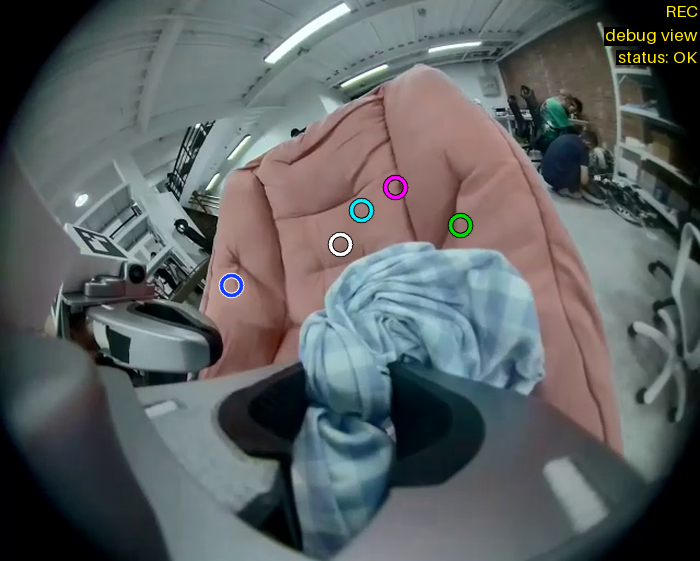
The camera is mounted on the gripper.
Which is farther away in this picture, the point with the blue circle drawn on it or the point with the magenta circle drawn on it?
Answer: The farther one is the point with the blue circle drawn on it.
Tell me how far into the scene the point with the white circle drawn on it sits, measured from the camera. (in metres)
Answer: Approximately 0.380 metres.
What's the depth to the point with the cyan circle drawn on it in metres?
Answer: I'd estimate 0.342 metres.
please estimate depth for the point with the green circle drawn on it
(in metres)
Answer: Maybe 0.166 metres.
